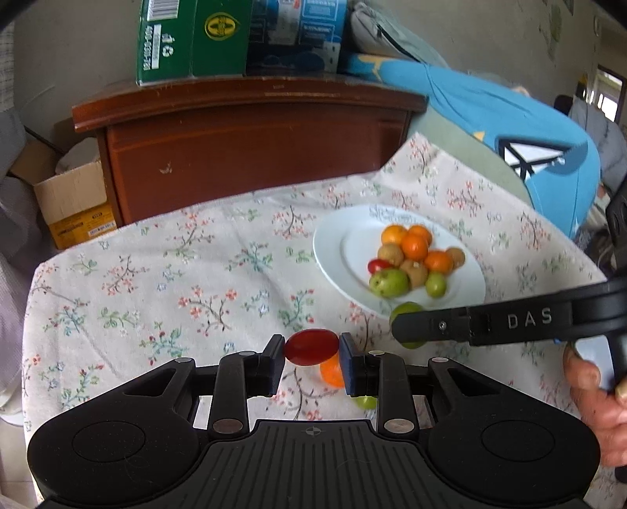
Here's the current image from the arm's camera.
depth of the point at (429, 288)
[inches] Roughly 10.9 inches.
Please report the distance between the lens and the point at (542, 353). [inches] About 9.6 inches.
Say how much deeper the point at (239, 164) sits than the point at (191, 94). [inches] The gap is 4.0 inches.
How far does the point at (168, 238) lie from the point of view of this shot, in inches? The depth is 12.0 inches.
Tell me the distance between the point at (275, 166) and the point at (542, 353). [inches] The distance is about 15.8 inches.
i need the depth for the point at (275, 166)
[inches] It's about 14.5 inches away.
